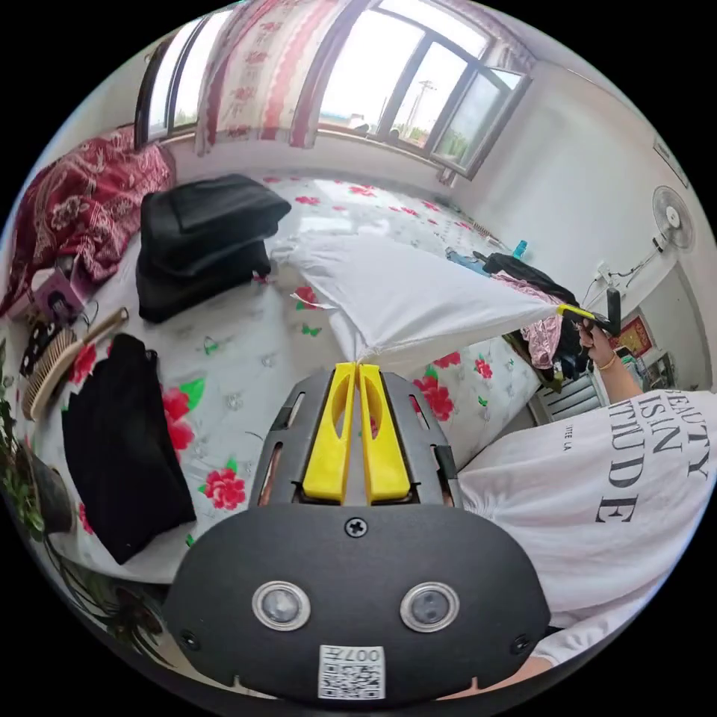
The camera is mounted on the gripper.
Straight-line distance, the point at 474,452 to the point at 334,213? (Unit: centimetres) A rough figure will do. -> Approximately 120cm.
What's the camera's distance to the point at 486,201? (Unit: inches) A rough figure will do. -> Approximately 61in.
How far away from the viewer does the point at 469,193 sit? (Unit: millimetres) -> Approximately 1636mm.
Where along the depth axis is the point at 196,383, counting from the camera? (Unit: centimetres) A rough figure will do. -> Approximately 37cm.
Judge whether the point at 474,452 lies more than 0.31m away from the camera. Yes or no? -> Yes.
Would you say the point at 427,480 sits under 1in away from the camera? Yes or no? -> No.
